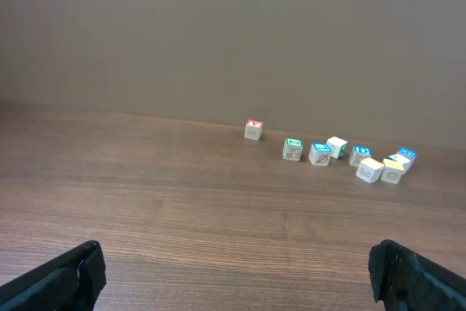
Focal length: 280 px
Is the cube at (371, 168) positioned less than 1100 mm from the arm's fingertips? Return a boolean. Answer: true
